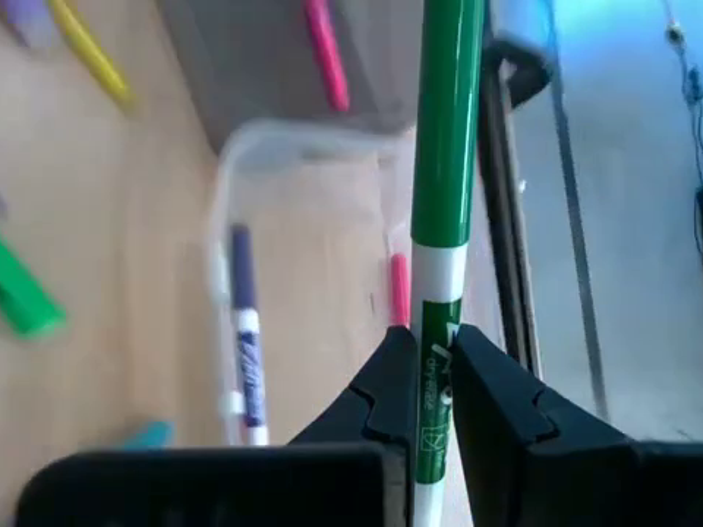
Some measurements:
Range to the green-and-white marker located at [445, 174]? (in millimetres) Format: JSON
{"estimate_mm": 87}

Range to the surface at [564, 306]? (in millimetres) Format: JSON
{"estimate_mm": 1632}

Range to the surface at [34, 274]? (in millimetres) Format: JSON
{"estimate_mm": 223}

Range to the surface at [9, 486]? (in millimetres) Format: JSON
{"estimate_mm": 204}

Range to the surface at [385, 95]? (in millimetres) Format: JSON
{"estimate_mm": 338}

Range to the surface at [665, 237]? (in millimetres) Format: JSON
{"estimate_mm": 2020}

